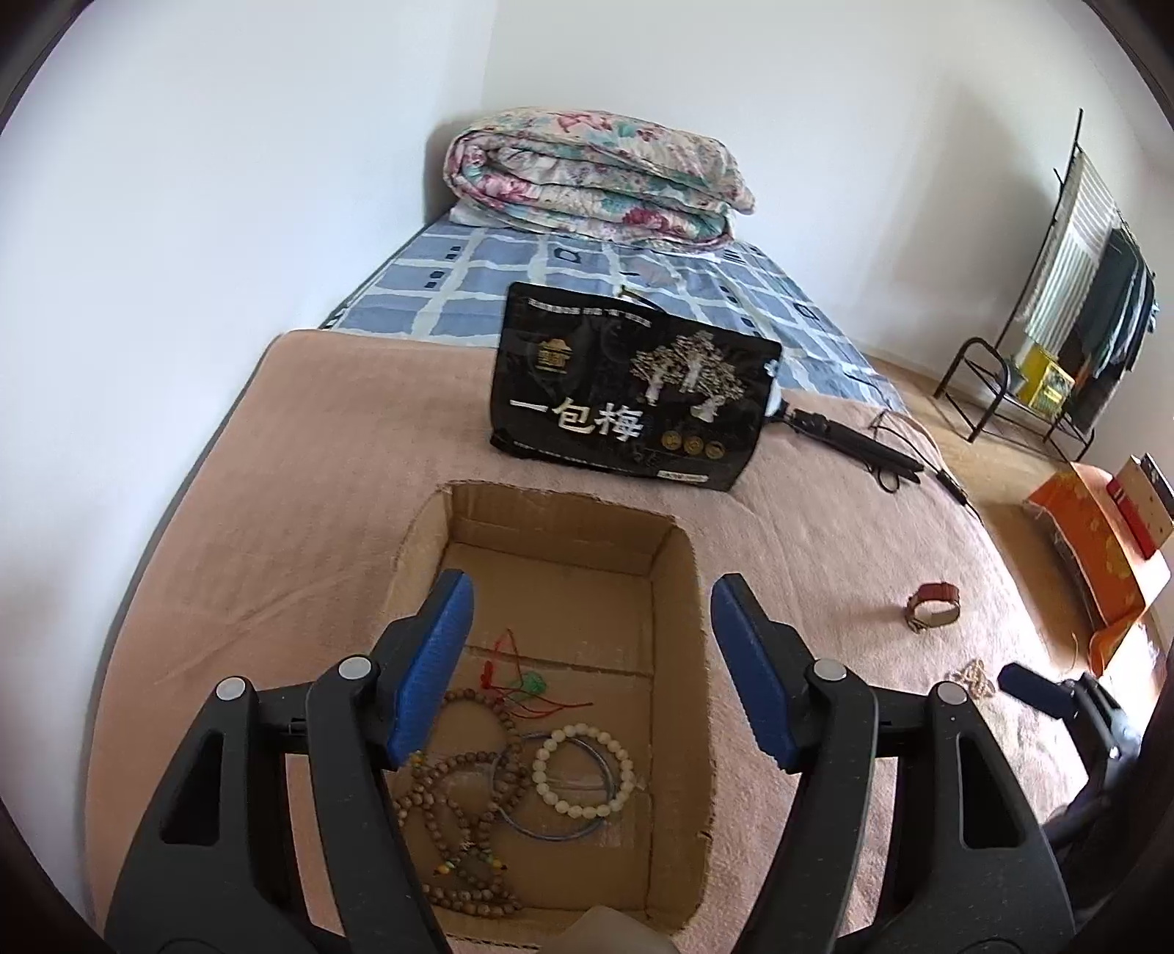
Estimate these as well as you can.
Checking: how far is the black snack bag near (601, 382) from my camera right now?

366mm

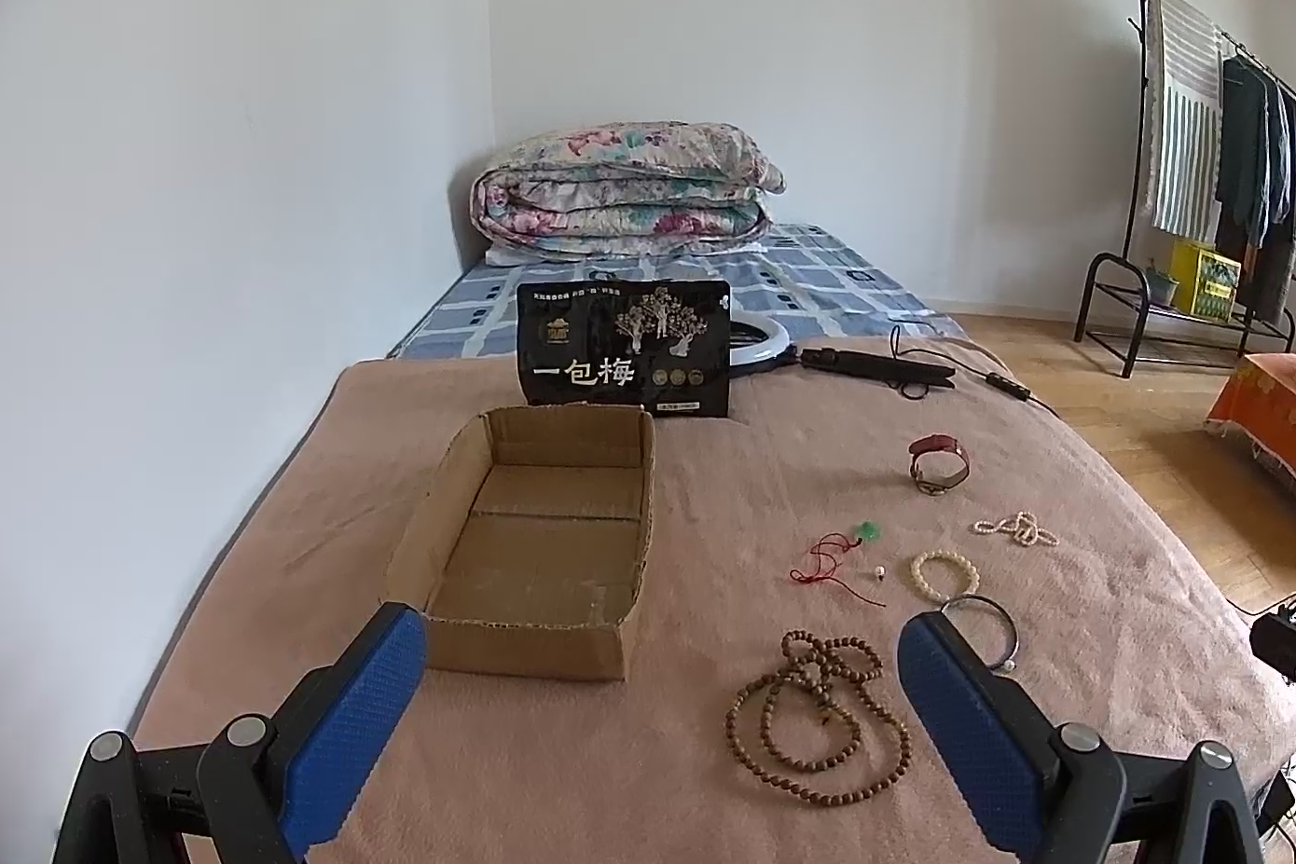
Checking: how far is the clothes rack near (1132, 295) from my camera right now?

1524mm

